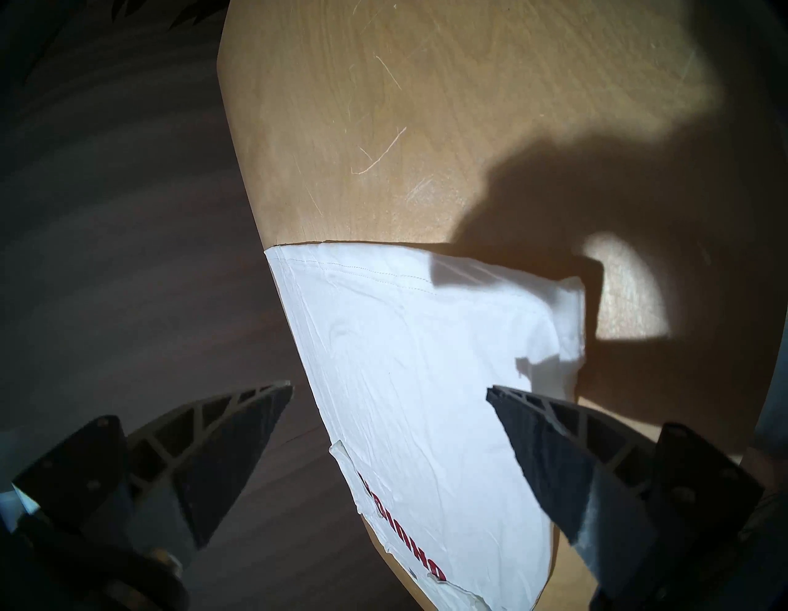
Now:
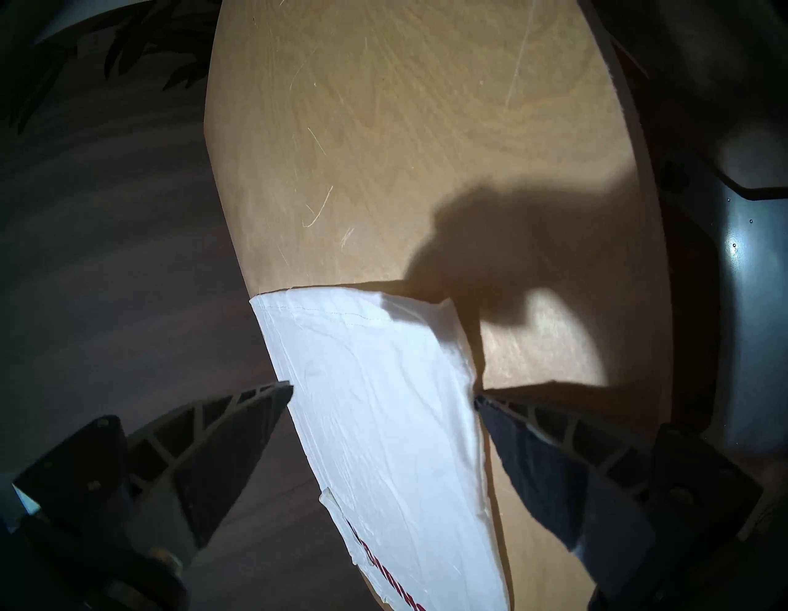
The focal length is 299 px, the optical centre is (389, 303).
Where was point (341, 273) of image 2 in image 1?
[402, 230]
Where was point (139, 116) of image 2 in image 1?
[143, 56]
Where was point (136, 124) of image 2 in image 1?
[139, 64]
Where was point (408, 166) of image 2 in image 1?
[534, 113]
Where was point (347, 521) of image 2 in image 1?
[359, 474]
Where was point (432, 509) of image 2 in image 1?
[476, 478]
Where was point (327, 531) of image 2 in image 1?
[327, 477]
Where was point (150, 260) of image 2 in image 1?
[153, 206]
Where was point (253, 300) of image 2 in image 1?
[269, 251]
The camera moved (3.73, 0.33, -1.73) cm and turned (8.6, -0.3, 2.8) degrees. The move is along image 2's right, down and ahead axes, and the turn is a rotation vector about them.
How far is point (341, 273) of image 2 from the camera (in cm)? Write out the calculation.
In image 1: (402, 230)
Lens distortion: small
Without the rotation = (402, 230) rotated by (-8.6, 0.3, -2.8) degrees = (401, 276)
Shift in x = 401 - 341 = 60 px
Pixels from centre = 401 - 389 = 12 px
Depth = (focal length * move right - pixels from centre * move ahead) / shift = (299 * 3.73 - 12 * (-1.73)) / 60 = (1115.27 - (-20.76)) / 60 = 1136.03 / 60 = 18.9 cm
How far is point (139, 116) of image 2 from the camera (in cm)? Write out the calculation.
In image 1: (143, 56)
Lens distortion: too large to triangulate
Estimated depth ≈ 79.1 cm
